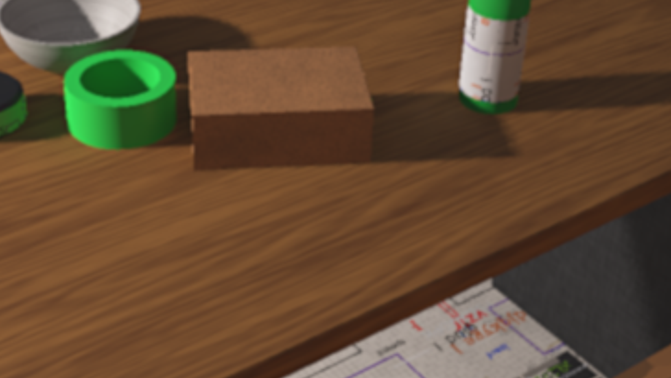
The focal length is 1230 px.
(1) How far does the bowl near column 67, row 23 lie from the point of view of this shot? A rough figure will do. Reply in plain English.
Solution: From the lens, the bowl near column 67, row 23 is about 1320 millimeters away.
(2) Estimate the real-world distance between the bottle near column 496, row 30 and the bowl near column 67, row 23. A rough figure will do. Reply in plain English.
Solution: Going straight from the bottle near column 496, row 30 to the bowl near column 67, row 23 covers 469 millimeters.
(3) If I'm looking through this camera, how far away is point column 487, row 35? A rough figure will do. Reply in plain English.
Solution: Point column 487, row 35 is at a depth of 1180 millimeters.
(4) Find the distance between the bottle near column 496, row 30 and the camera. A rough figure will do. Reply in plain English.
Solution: Seen from the camera, the bottle near column 496, row 30 lies at a depth of 1174 millimeters.
